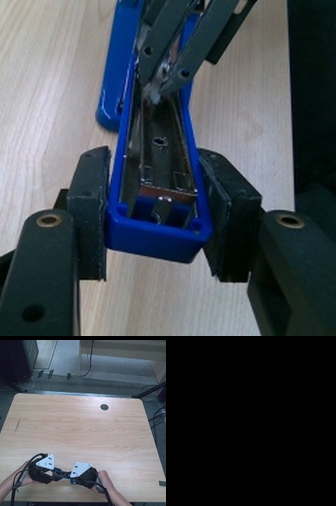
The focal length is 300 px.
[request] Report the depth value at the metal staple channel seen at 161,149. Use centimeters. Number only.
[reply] 9.0
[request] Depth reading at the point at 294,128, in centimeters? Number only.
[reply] 30.1
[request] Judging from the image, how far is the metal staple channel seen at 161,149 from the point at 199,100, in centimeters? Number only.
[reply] 10.7
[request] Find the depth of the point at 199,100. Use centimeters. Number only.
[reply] 18.9
